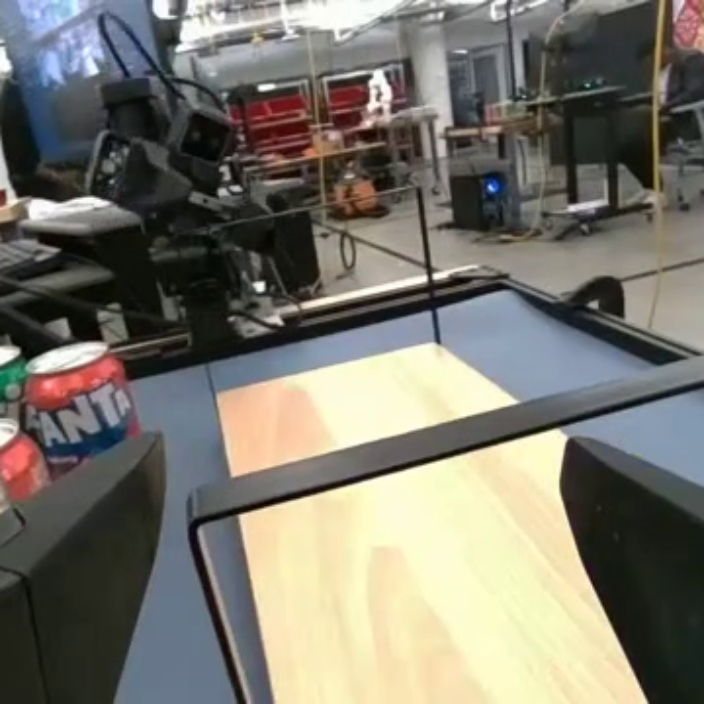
Q1. lateral/vertical alignment correction for the board seen at column 431, row 511
A1. Right by 4.1 cm, then down by 11.9 cm.

Q2. How far must the end effector move forward until its tips are level with the board seen at column 431, row 511?
A2. ~15.9 cm.

